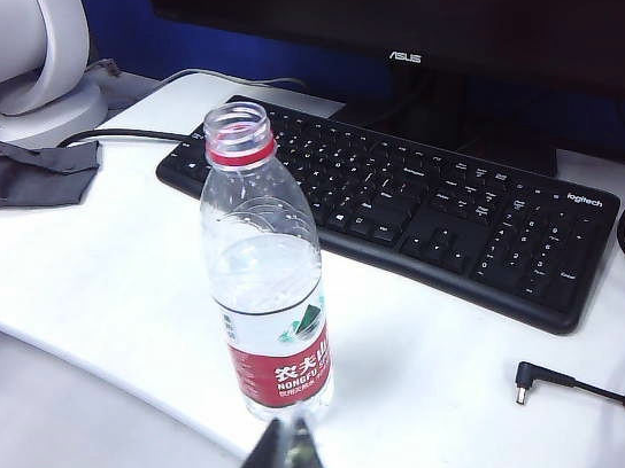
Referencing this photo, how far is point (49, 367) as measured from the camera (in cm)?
46.2

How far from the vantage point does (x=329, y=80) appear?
0.682 meters

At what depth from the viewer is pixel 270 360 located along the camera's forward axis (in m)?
0.303

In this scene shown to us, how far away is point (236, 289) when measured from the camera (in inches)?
10.55

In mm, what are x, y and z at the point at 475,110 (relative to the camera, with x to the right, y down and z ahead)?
(193, -147, 611)

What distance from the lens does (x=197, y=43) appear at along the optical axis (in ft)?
2.542

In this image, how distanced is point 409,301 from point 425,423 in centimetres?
10.6

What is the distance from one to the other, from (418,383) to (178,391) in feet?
0.574

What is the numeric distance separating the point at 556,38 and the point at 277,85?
1.426ft

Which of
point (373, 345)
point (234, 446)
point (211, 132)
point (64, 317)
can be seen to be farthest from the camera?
point (64, 317)

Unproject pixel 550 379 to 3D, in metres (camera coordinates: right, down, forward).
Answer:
(0.163, 0.100, 0.356)

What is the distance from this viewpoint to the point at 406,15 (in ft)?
1.397

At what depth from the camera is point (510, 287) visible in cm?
40.8

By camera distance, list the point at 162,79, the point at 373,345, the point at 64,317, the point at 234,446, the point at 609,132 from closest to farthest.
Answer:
the point at 234,446 < the point at 373,345 < the point at 64,317 < the point at 609,132 < the point at 162,79

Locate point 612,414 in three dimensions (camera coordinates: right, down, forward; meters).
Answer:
(0.199, 0.120, 0.343)

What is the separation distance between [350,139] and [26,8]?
41.9 cm

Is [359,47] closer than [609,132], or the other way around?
[359,47]

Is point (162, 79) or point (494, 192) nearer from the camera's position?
point (494, 192)

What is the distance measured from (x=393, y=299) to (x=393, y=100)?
0.743 feet

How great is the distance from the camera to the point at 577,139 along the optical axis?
0.568m

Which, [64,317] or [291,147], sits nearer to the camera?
[64,317]

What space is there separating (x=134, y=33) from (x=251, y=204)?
71.6 centimetres

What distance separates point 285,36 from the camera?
0.510 m
